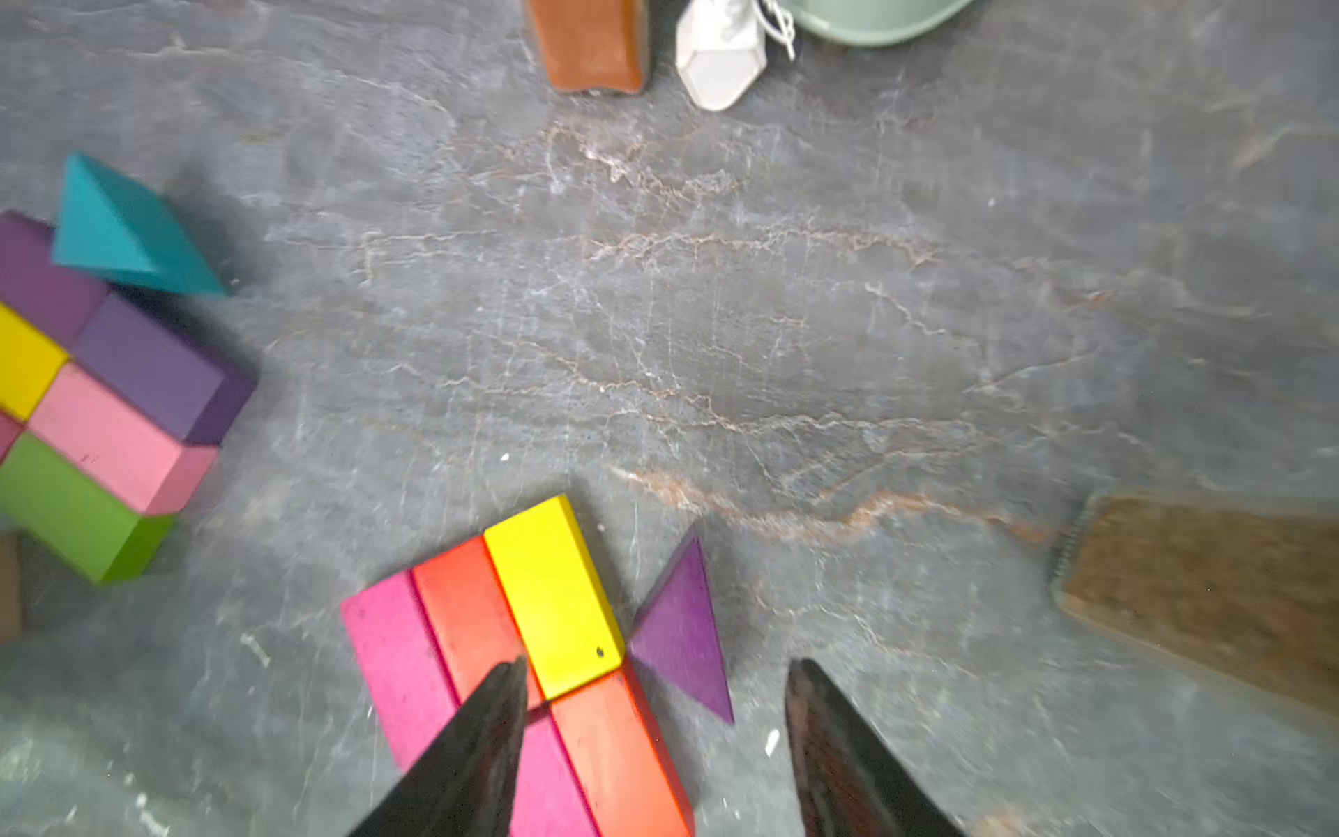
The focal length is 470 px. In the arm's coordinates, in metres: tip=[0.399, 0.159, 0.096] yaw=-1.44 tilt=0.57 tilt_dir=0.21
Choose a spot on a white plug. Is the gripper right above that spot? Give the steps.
White plug: pixel (718, 58)
Going straight down, the gripper lands at: (667, 602)
Gap right in the picture ≈ 0.018 m
Gap up in the picture ≈ 0.175 m
Picture right, in the arm's axes = (cos(yaw), sin(yaw)) = (cos(-1.44), sin(-1.44)) = (0.130, -0.991)
Picture up, in the arm's axes = (-sin(yaw), cos(yaw)) = (0.991, 0.130)
Move = gap right · picture right + gap up · picture up = 0.018 · (0.130, -0.991) + 0.175 · (0.991, 0.130) = (0.176, 0.005) m
Target = tip + move = (0.399, 0.159) + (0.176, 0.005) = (0.575, 0.164) m
Length of the move = √(0.176² + 0.005²) = 0.176 m
Lined up (within 0.02 m)? 0.176 ≥ 0.02, so no
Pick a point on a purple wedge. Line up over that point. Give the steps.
Purple wedge: pixel (682, 638)
Going straight down, the gripper lands at: (667, 602)
Gap right in the picture ≈ 0.005 m
Gap up in the picture ≈ -0.011 m
Picture right, in the arm's axes = (cos(yaw), sin(yaw)) = (cos(-1.44), sin(-1.44)) = (0.130, -0.991)
Picture up, in the arm's axes = (-sin(yaw), cos(yaw)) = (0.991, 0.130)
Move = gap right · picture right + gap up · picture up = 0.005 · (0.130, -0.991) + (-0.011) · (0.991, 0.130) = (-0.010, -0.006) m
Target = tip + move = (0.399, 0.159) + (-0.010, -0.006) = (0.389, 0.153) m
Length of the move = √((-0.010)² + (-0.006)²) = 0.012 m
Lined up to begin with (within 0.02 m)? 0.012 < 0.02, so yes
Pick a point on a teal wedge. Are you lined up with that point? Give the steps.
Teal wedge: pixel (122, 232)
Going straight down, the gripper lands at: (667, 602)
Gap right in the picture ≈ -0.200 m
Gap up in the picture ≈ 0.120 m
Picture right, in the arm's axes = (cos(yaw), sin(yaw)) = (cos(-1.44), sin(-1.44)) = (0.130, -0.991)
Picture up, in the arm's axes = (-sin(yaw), cos(yaw)) = (0.991, 0.130)
Move = gap right · picture right + gap up · picture up = -0.200 · (0.130, -0.991) + 0.120 · (0.991, 0.130) = (0.093, 0.214) m
Target = tip + move = (0.399, 0.159) + (0.093, 0.214) = (0.492, 0.373) m
Length of the move = √(0.093² + 0.214²) = 0.233 m
Lined up (within 0.02 m)? 0.233 ≥ 0.02, so no
